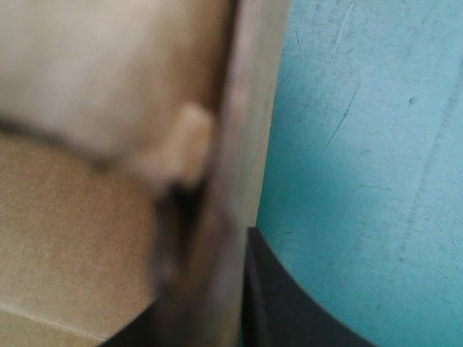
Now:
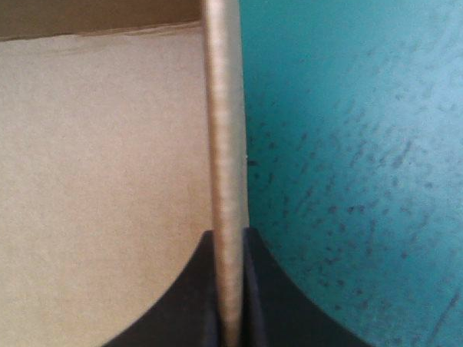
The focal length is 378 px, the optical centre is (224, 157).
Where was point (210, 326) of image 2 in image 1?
on the gripper
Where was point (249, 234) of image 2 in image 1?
on the gripper
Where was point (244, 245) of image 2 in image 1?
on the gripper
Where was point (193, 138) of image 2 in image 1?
out of view
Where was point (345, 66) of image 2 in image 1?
out of view
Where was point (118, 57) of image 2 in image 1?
out of view
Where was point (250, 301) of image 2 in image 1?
on the gripper
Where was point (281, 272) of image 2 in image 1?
on the gripper
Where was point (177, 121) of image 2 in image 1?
out of view
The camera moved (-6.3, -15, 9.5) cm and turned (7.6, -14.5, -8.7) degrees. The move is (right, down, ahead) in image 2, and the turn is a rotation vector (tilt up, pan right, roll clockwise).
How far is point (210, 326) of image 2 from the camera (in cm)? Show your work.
Match in image 1: it moves with the camera, so can't triangulate
Depth ≈ 6.9 cm
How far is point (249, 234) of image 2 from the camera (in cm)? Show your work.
Match in image 1: it moves with the camera, so can't triangulate
Depth ≈ 11.3 cm
